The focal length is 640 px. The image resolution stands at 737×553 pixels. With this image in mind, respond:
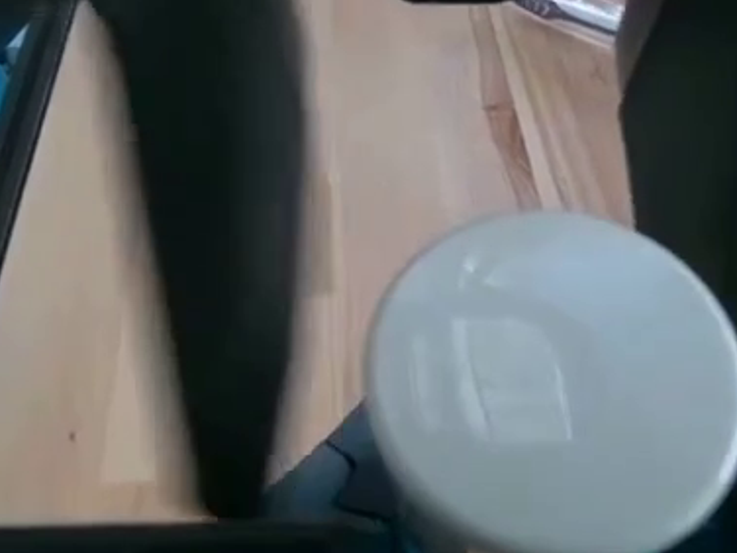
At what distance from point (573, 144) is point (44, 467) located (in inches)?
10.07

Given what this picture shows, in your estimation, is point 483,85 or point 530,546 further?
point 483,85

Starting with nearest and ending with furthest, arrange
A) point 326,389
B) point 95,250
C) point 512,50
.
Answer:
1. point 326,389
2. point 95,250
3. point 512,50

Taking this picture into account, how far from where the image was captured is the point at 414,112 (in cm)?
31.0

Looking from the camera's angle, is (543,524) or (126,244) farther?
(126,244)

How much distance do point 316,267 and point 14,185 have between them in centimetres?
14.0

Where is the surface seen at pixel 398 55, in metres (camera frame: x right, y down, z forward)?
(0.017, -0.116, 0.332)

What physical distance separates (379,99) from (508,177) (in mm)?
78

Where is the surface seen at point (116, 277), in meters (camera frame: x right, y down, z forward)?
(-0.100, 0.000, 0.262)

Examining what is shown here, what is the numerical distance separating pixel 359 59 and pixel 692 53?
0.956 feet

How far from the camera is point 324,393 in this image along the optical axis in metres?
0.234

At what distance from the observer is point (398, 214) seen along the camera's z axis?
10.88 inches

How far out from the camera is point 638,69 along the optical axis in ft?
0.249

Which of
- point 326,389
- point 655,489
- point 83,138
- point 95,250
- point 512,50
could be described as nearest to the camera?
point 655,489

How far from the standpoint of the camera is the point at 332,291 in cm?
25.7

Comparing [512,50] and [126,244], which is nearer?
[126,244]

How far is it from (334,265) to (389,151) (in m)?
0.067

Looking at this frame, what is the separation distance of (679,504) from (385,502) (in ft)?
0.090

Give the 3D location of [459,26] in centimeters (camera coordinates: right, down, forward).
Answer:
(5.1, -13.8, 34.4)

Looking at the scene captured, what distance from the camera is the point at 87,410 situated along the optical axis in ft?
0.763

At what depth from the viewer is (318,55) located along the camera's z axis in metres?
0.332

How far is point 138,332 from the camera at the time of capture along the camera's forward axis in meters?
0.249

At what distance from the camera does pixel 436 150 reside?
0.296 metres
